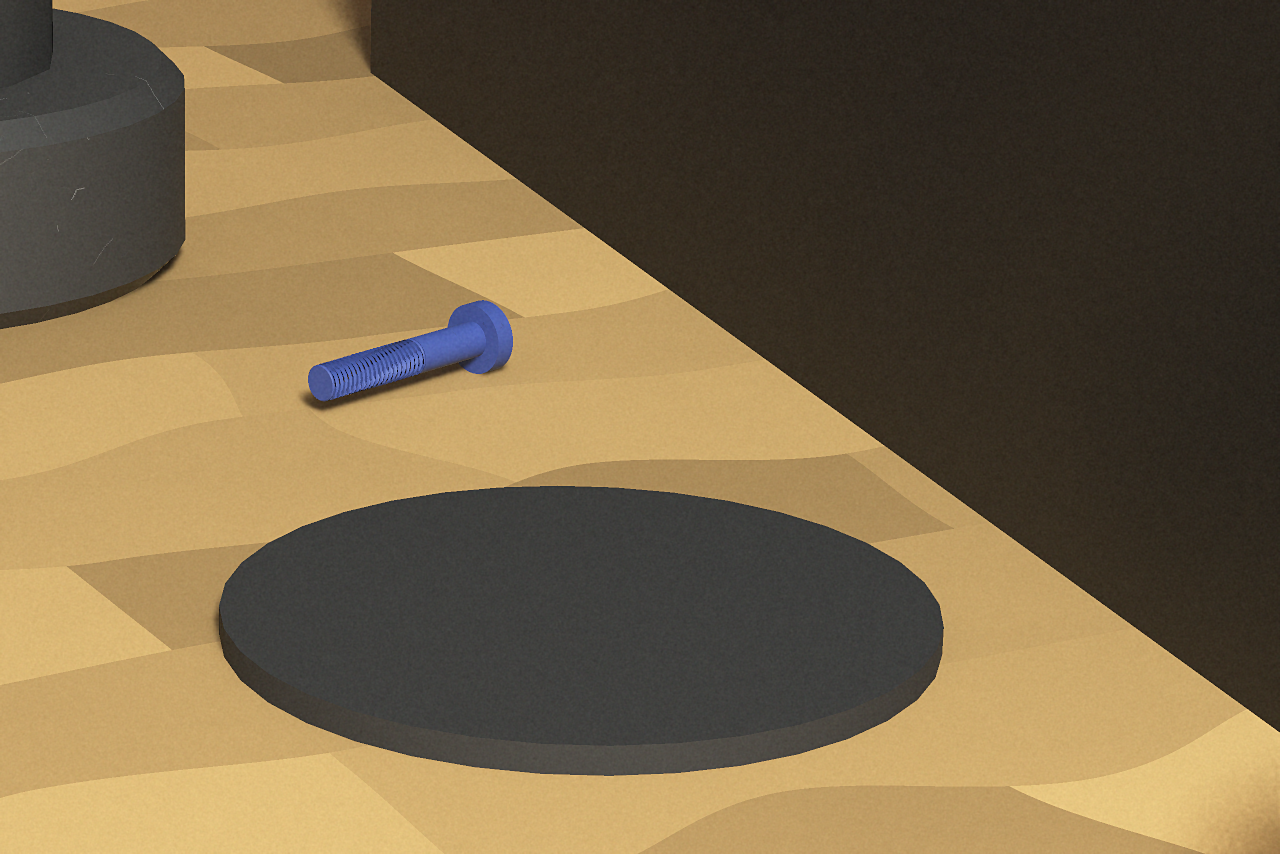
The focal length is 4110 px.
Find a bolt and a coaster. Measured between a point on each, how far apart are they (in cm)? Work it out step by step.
Bolt: pixel (460, 343), depth ≈ 65.1 cm
Coaster: pixel (581, 630), depth ≈ 54.1 cm
Offset in the image plane ≈ 4.5 cm
Depth offset = 65.1 − 54.1 = 11.0 cm
Distance = √(offset in the image plane² + depth offset²) = √(4.5² + 11.0²) = 11.9 cm
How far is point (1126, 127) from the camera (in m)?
0.550
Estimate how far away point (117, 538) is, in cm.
58.1
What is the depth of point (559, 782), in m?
0.504
